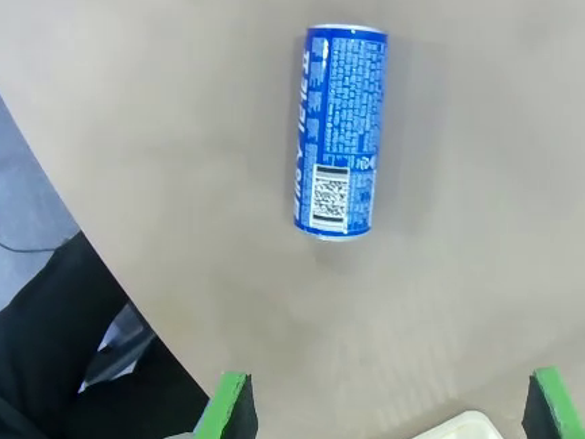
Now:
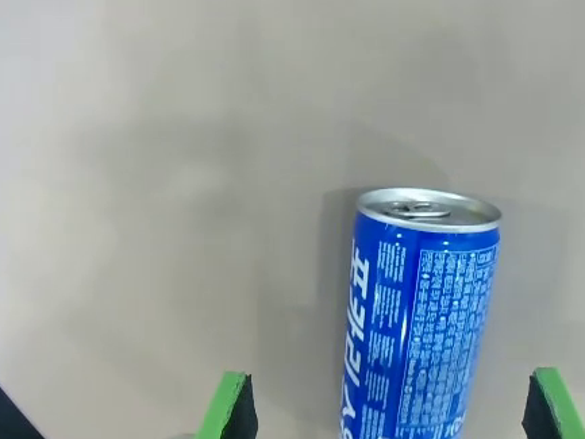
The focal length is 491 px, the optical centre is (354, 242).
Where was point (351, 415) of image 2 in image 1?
[300, 156]
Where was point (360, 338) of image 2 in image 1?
[304, 99]
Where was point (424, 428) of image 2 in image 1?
[341, 155]
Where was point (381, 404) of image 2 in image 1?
[315, 138]
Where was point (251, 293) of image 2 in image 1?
[249, 101]
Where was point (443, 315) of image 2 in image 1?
[347, 76]
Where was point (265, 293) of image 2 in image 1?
[257, 100]
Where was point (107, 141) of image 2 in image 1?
[168, 13]
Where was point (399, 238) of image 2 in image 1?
[323, 34]
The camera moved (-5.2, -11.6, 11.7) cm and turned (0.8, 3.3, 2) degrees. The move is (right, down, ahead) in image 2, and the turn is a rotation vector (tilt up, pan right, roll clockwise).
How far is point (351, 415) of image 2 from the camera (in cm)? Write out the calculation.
Match in image 1: (300, 156)
Lens distortion: too large to triangulate
Depth ≈ 18.2 cm
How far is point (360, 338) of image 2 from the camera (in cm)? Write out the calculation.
Match in image 1: (304, 99)
Lens distortion: small
Corrected for the turn = (304, 99) rotated by (-0.8, -3.3, -2) degrees = (271, 108)
Disparity in y = 108 - 338 = -230 px
Pixels from centre = 108 - 242 = -134 px
Depth = (focal length * move down - pixels from centre * move ahead) / disparity = (491 * (-11.6) - (-134) * 11.7) / (-230) = (-5695.6 - (-1567.8)) / (-230) = -4127.8 / (-230) = 17.9 cm
